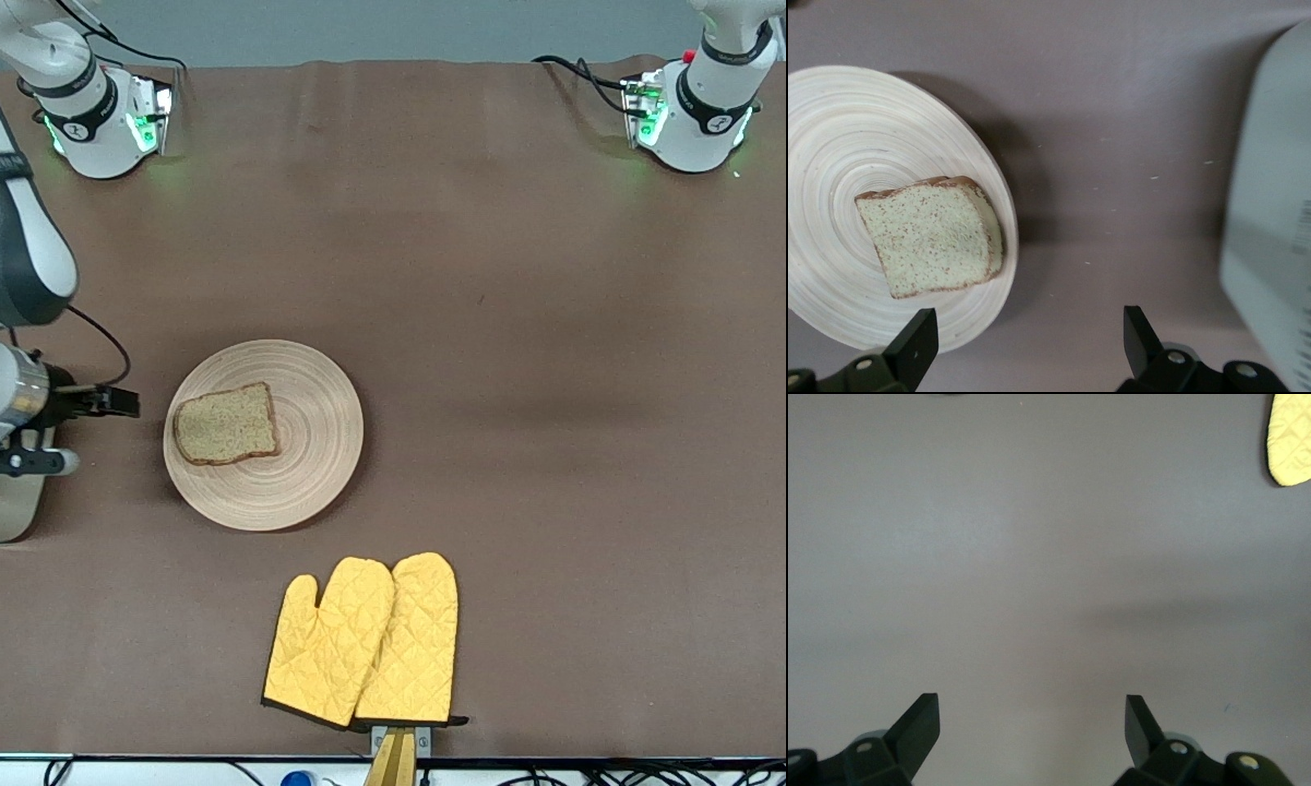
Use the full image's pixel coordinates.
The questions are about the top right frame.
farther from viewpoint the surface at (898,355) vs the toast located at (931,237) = toast located at (931,237)
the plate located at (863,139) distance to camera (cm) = 30.5
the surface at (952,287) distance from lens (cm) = 31.3
